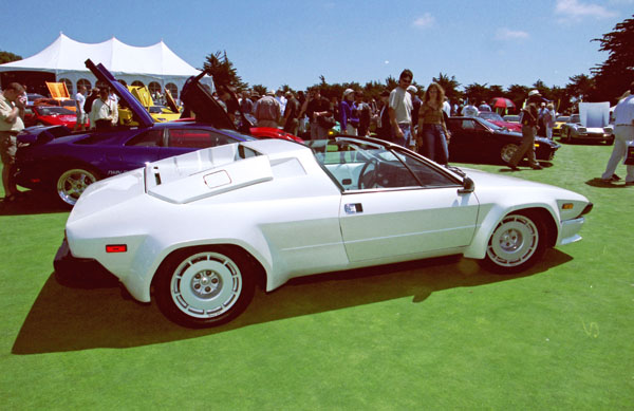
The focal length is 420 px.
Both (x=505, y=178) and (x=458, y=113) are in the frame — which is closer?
(x=505, y=178)

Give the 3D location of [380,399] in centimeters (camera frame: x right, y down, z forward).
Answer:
(34, 103, 222)

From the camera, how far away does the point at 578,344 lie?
107 inches

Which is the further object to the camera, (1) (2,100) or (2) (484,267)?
(1) (2,100)

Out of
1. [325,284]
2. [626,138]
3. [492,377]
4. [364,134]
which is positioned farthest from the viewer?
[364,134]

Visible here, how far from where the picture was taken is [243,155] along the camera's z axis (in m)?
3.44

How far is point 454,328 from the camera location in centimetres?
295

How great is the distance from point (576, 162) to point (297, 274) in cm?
1172

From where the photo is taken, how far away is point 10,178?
6.53m

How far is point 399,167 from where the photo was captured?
3.62 meters

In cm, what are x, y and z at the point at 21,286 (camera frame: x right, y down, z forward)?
(-255, 70, 361)

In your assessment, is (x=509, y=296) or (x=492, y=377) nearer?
(x=492, y=377)

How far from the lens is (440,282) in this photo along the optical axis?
3736mm

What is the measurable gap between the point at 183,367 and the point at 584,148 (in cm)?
1763

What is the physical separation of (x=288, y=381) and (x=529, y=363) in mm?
1453

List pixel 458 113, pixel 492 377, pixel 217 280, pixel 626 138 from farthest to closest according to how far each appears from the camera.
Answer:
pixel 458 113
pixel 626 138
pixel 217 280
pixel 492 377

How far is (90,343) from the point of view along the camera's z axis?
9.12ft

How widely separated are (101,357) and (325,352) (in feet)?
4.62

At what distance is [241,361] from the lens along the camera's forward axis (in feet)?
8.48

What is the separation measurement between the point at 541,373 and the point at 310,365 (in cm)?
135

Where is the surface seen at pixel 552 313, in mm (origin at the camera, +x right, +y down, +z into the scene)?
(1762, 808, 3139)

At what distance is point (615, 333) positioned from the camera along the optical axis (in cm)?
285

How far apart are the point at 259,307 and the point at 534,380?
1933 millimetres
